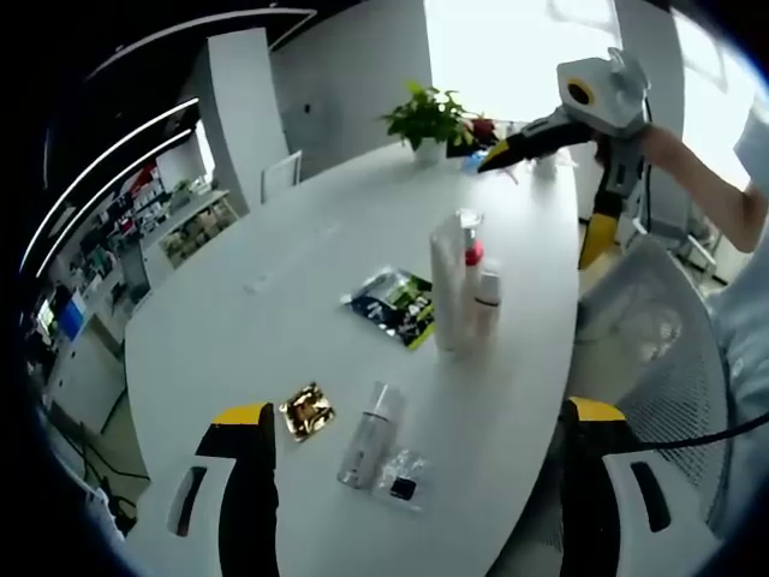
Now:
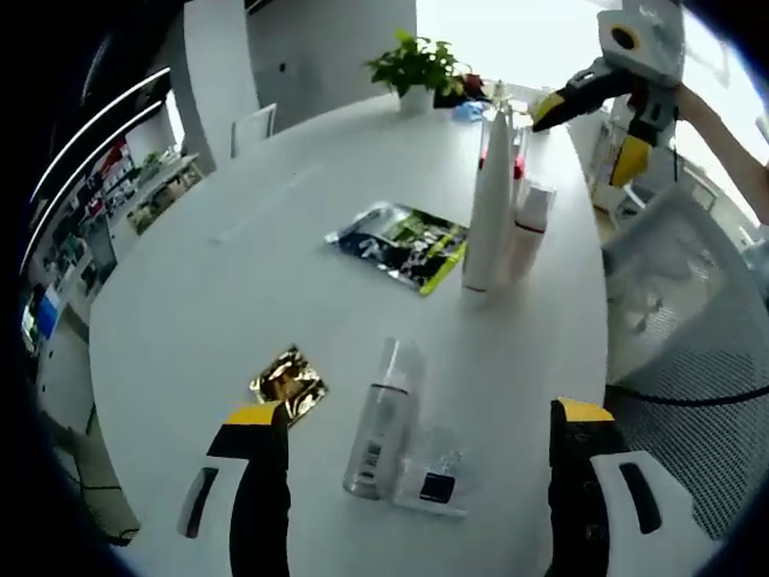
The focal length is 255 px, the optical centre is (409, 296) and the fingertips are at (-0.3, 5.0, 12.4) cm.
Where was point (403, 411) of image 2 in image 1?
[381, 432]
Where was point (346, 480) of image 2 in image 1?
[340, 474]
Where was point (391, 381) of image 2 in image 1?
[378, 411]
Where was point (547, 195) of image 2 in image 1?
[497, 278]
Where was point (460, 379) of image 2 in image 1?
[429, 415]
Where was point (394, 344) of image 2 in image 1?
[383, 386]
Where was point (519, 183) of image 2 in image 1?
[476, 268]
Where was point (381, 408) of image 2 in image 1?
[368, 429]
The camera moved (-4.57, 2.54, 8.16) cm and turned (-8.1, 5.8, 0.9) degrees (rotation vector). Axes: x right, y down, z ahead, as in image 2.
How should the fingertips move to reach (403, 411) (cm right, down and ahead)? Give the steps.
In image 1: (381, 432)
Lens distortion: too large to triangulate
Estimated depth ≈ 16.5 cm
Right of the camera ≈ -0.5 cm
Down from the camera ≈ 8.1 cm
Offset = (right, down, depth) - fingertips = (-0.5, 8.1, 16.5) - (-0.3, 5.0, 12.4) = (-0.2, 3.1, 4.1) cm
Between the fingers? no
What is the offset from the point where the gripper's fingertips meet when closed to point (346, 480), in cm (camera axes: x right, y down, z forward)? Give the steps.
In image 1: (340, 474)
Lens distortion: too large to triangulate
Estimated depth ≈ 13.2 cm
Right of the camera ≈ -4.2 cm
Down from the camera ≈ 12.1 cm
Offset = (right, down, depth) - fingertips = (-4.2, 12.1, 13.2) - (-0.3, 5.0, 12.4) = (-3.9, 7.1, 0.8) cm
Between the fingers? no
